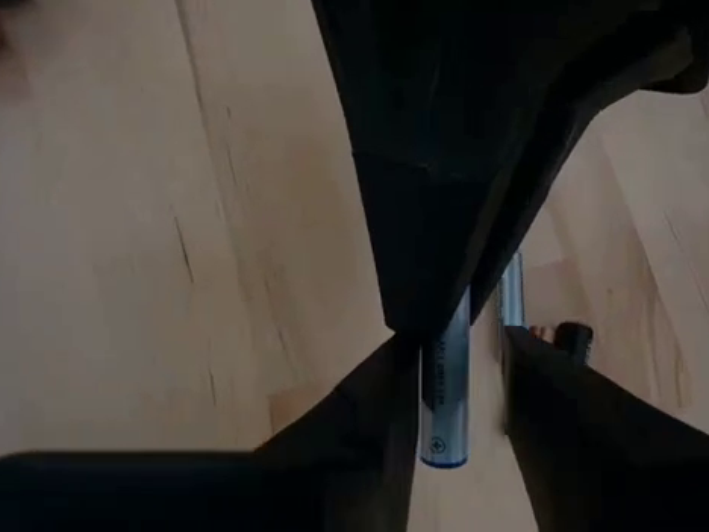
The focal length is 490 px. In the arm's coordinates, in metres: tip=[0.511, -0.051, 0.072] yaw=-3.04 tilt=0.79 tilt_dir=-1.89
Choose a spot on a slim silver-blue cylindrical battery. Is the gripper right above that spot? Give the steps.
Slim silver-blue cylindrical battery: at (443, 441)
Where the gripper would land: (369, 382)
Gap right in the picture ≈ -0.004 m
Gap up in the picture ≈ -0.020 m
Picture right, in the arm's axes = (cos(yaw), sin(yaw)) = (cos(-3.04), sin(-3.04)) = (-0.995, -0.101)
Picture up, in the arm's axes = (-sin(yaw), cos(yaw)) = (0.101, -0.995)
Move = gap right × picture right + gap up × picture up = -0.004 × (-0.995, -0.101) + (-0.020) × (0.101, -0.995) = (0.002, 0.020) m
Goal = tip + move = (0.511, -0.051) + (0.002, 0.020) = (0.513, -0.031) m
Distance to move = √(0.002² + 0.020²) = 0.02010 m
Lined up (within 0.02 m)? 0.02010 ≥ 0.02, so no
